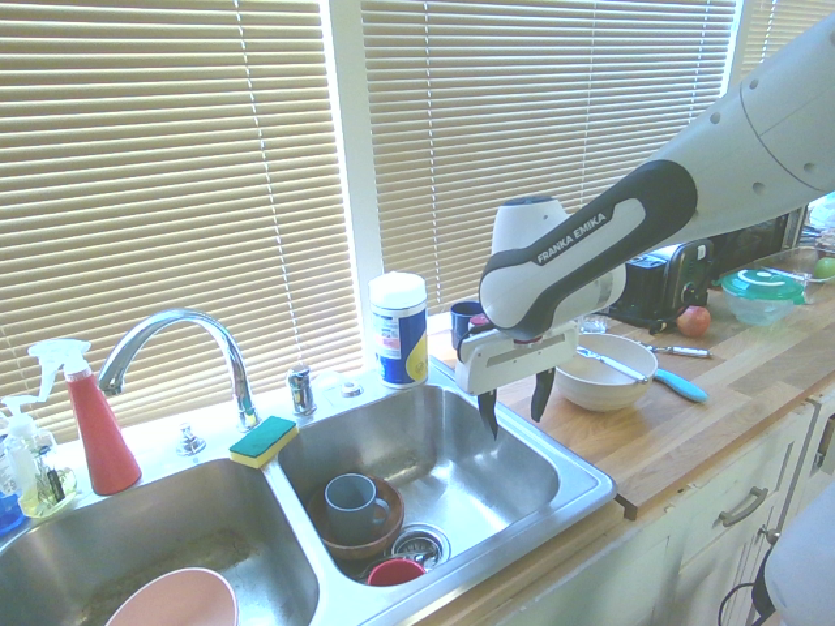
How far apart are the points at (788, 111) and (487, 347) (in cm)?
41.2
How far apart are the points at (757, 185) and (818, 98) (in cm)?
6.6
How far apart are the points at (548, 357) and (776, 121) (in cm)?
44.2
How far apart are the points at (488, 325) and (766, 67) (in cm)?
40.4
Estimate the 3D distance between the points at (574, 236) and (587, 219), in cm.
2.0
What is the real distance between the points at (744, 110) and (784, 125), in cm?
3.5
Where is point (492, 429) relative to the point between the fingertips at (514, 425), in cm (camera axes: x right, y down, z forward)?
-4.0, -0.3, -3.8
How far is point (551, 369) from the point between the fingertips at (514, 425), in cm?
10.4
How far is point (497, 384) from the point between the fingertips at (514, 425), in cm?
11.3
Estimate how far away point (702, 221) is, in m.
0.413
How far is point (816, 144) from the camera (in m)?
0.354
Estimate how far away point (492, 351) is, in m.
0.694
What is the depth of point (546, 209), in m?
0.622
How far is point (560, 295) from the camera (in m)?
0.503
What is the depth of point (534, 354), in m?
0.736
